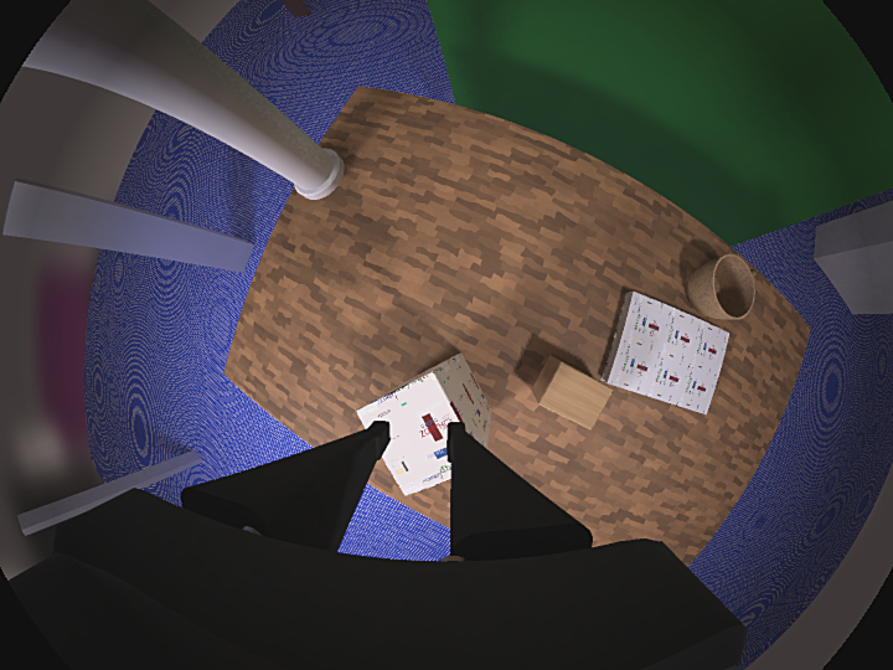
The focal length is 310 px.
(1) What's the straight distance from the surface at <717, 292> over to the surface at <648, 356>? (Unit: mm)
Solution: Roughly 173 millimeters
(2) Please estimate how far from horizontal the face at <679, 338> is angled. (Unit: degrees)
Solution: Roughly 0°
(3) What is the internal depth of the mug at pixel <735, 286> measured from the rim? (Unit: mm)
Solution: Roughly 72 millimeters
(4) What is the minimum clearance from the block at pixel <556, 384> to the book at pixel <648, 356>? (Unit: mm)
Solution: Roughly 10 millimeters
